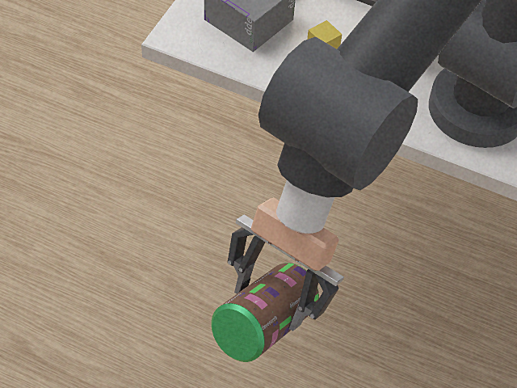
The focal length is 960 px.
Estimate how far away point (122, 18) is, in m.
2.418
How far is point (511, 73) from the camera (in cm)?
118.5
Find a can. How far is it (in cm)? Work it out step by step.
Position in the image: (259, 313)
Opposite edges: (247, 287), (282, 336)
Apparent span = sqrt((282 - 247)^2 + (336 - 287)^2) = 60 px
True span: about 6.3 cm
Depth = focal length * true span / apparent span = 960 * 6.3 / 60 = 100.8 cm
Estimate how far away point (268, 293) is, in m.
1.013
